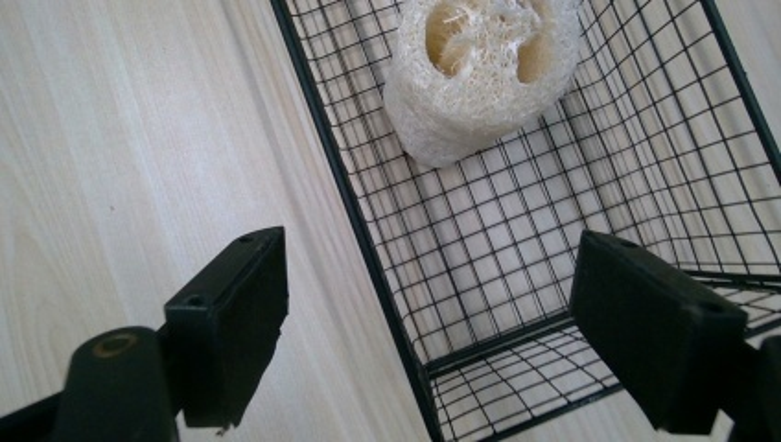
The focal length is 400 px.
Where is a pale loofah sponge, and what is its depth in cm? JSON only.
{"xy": [487, 50], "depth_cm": 13.5}
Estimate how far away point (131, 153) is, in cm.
21.2
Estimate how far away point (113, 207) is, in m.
0.210
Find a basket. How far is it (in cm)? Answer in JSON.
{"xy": [643, 162], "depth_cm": 21.4}
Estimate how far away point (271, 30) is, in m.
0.217
